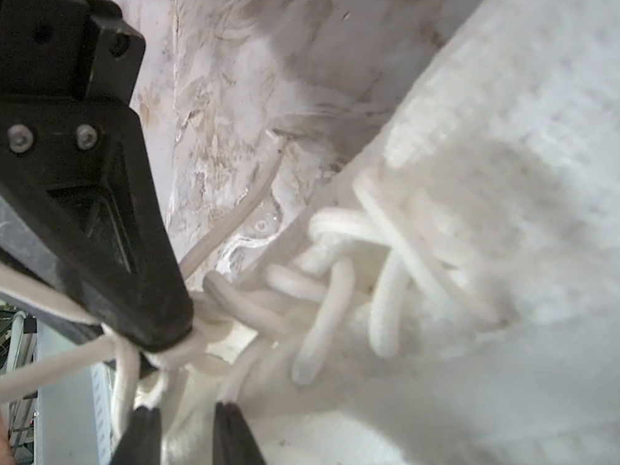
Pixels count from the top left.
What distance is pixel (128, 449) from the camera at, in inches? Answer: approx. 3.0 in
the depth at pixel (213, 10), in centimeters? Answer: approx. 24.4 cm
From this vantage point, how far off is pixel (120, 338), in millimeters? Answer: approx. 88 mm
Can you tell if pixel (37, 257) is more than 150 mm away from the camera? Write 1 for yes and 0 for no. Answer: 0
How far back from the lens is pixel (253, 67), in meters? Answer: approx. 0.209 m
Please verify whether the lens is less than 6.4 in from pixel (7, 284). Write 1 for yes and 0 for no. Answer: 1
